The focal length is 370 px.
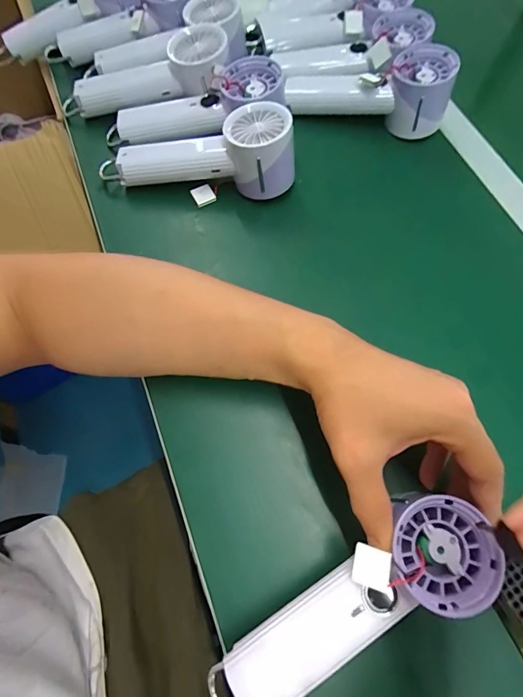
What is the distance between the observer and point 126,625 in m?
0.366

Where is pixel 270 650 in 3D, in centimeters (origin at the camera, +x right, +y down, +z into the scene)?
(0.6, 17.7, 21.8)

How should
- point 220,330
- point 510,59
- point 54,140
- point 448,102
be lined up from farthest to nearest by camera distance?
point 510,59 → point 54,140 → point 448,102 → point 220,330

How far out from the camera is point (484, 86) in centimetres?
82.1

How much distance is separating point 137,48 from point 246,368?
38.4 centimetres

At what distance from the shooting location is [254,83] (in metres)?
0.374

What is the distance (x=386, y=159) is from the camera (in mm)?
413

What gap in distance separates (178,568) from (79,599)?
3.82 inches

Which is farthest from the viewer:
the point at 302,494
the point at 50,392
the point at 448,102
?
the point at 50,392

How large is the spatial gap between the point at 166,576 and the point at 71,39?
59.7 cm

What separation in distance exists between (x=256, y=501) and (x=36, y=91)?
690 millimetres

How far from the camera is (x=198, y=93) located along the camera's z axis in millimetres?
381

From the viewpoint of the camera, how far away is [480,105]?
33.40 inches

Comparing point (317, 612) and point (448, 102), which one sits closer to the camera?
point (317, 612)

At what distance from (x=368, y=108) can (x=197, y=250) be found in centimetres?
24.3

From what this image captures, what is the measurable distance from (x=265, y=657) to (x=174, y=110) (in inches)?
18.80

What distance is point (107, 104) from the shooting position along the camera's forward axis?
402 mm

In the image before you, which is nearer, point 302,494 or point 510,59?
point 302,494

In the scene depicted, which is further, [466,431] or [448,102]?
[448,102]

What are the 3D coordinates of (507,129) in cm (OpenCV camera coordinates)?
(57.4, -51.1, 87.1)

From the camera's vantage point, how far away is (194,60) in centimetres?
36.7

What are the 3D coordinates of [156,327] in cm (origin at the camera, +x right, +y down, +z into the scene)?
(-7.2, -1.4, 25.5)

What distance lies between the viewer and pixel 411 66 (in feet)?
1.251
